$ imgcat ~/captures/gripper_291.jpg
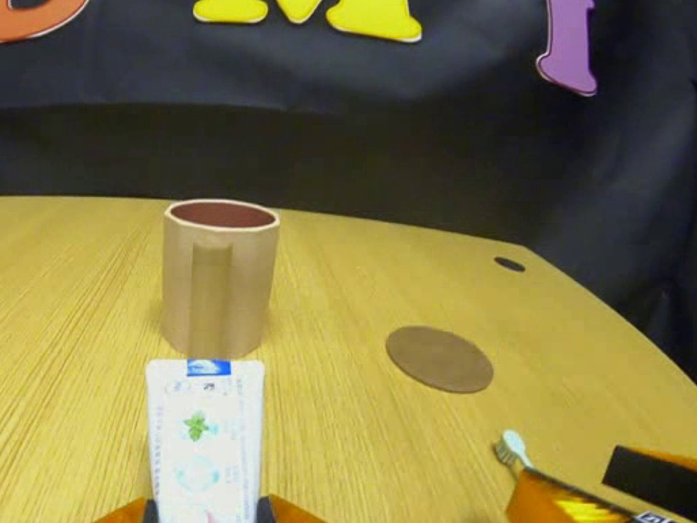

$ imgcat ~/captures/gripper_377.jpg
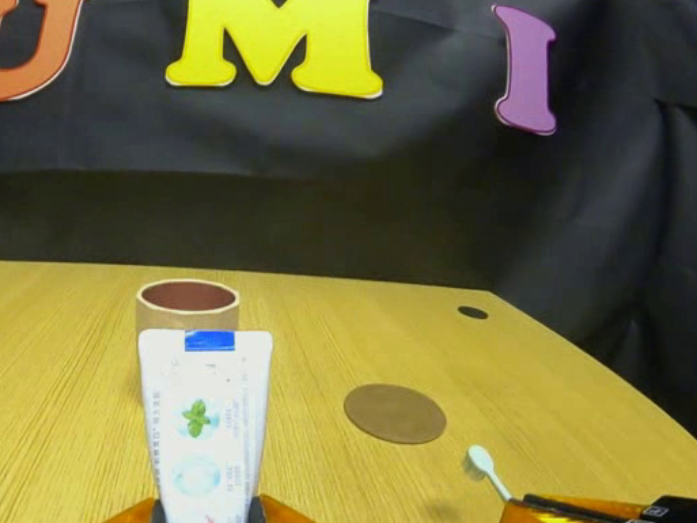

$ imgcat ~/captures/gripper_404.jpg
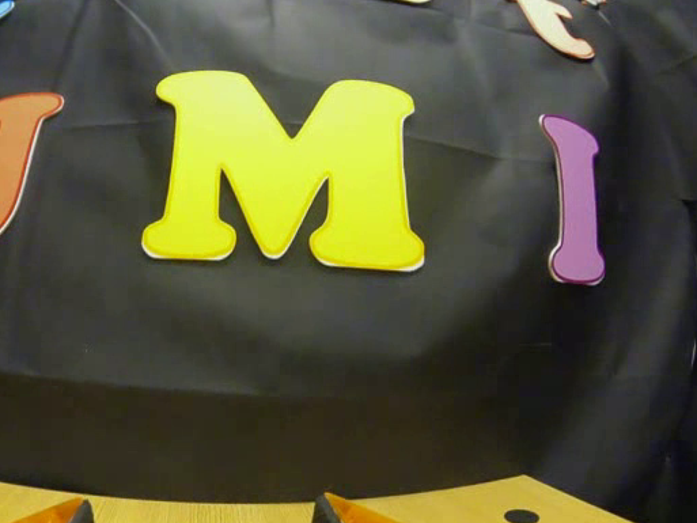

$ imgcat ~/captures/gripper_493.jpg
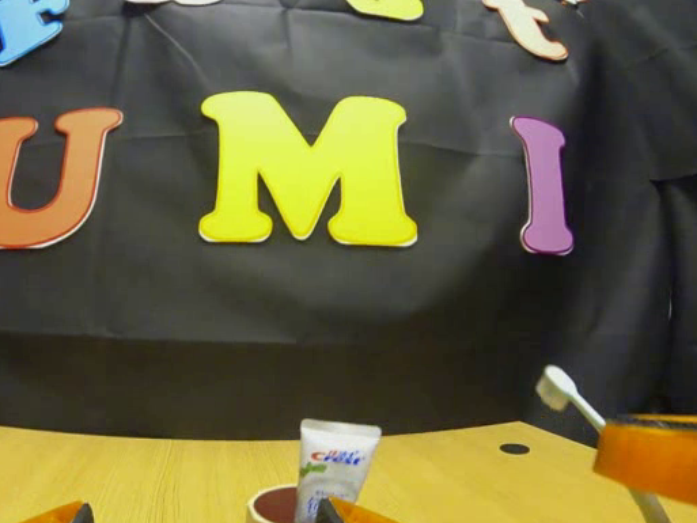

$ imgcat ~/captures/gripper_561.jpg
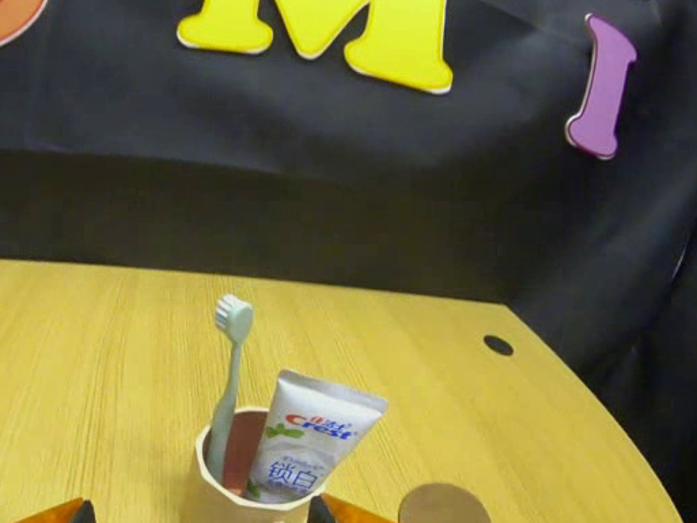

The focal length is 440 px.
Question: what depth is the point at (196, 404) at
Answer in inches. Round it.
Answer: 13 inches.

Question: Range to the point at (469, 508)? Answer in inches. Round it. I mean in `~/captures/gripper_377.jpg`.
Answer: 9 inches.

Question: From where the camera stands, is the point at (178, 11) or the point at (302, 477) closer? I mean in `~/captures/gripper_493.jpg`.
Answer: The point at (302, 477).

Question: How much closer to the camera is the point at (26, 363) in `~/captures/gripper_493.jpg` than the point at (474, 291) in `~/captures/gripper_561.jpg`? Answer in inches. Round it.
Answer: 8 inches.

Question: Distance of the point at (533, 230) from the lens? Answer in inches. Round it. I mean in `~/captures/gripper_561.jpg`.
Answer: 26 inches.

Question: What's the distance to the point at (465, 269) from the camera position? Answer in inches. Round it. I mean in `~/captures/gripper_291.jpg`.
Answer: 21 inches.

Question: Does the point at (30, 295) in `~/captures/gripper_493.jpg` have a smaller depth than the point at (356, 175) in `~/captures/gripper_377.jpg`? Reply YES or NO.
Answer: YES.

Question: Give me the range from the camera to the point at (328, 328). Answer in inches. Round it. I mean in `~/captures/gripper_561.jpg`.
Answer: 20 inches.

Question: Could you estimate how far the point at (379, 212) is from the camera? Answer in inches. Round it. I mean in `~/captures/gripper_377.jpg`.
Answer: 28 inches.

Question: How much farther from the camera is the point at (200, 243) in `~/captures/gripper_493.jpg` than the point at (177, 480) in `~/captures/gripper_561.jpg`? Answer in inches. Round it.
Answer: 14 inches.

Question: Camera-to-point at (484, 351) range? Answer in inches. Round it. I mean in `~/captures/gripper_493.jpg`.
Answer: 28 inches.

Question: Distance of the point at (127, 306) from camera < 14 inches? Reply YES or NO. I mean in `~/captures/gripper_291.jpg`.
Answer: YES.

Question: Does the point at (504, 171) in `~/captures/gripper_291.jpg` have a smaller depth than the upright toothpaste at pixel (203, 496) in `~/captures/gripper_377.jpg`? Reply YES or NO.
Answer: NO.

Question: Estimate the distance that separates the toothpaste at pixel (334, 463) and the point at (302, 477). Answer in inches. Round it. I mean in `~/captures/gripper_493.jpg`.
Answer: 1 inch.

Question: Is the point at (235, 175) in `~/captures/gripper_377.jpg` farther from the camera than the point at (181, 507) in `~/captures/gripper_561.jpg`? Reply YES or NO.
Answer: YES.

